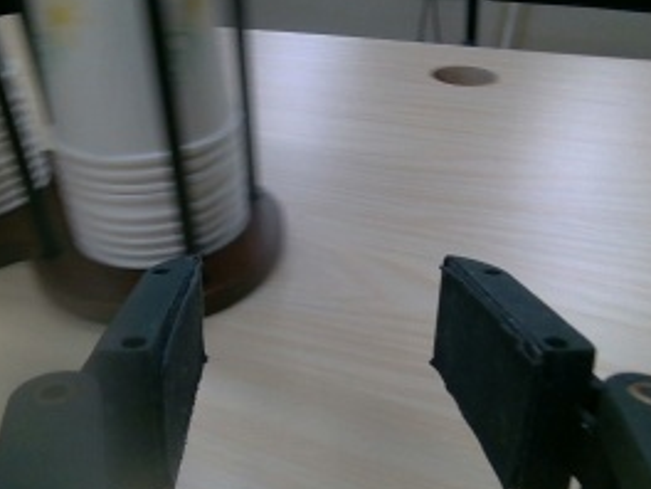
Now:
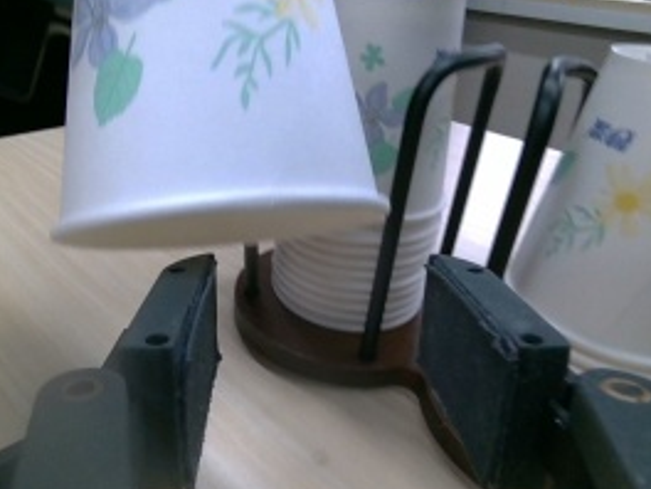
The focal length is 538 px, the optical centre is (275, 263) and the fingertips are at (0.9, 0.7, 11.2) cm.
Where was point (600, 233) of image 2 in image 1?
[59, 52]
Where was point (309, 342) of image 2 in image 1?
out of view
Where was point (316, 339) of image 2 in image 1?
out of view
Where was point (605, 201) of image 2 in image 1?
[45, 20]
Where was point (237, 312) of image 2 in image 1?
out of view
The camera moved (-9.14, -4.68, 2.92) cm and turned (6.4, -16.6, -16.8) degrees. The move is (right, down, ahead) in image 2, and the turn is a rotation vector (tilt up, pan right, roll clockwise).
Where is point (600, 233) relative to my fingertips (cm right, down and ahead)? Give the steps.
In image 1: (59, 52)
Lens distortion: small
With the camera's turn undone = (59, 52) rotated by (-6.4, 16.6, 16.8) degrees = (282, 101)
Disparity in x = 282 − 600 = -318 px
Pixels from centre = 282 − 275 = 7 px
Depth = (focal length × move right − pixels from centre × move ahead) ÷ disparity = (538 × (-9.14) − 7 × 2.92) ÷ (-318) = (-4917.32 − 20.44) ÷ (-318) = -4937.76 ÷ (-318) = 15.5 cm
Right of the camera = (x − centre x) × depth ÷ focal length = (600 − 275) × 15.5 ÷ 538 = 9.4 cm
Down from the camera = (y − centre y) × depth ÷ focal length = (233 − 263) × 15.5 ÷ 538 = -0.9 cm
Offset = (right, down, depth) − fingertips = (9.4, -0.9, 15.5) − (0.9, 0.7, 11.2) = (8.5, -1.6, 4.3) cm
Between the fingers? no
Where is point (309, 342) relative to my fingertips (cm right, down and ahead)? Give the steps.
In image 1: out of view, so can't triangulate
Depth by eye ≈ 22.7 cm
Right of the camera = (x − centre x) × depth ÷ focal length = (309 − 275) × 22.7 ÷ 538 = 1.4 cm
Down from the camera = (y − centre y) × depth ÷ focal length = (342 − 263) × 22.7 ÷ 538 = 3.3 cm
Offset = (right, down, depth) − fingertips = (1.4, 3.3, 22.7) − (0.9, 0.7, 11.2) = (0.5, 2.6, 11.5) cm
Between the fingers? no
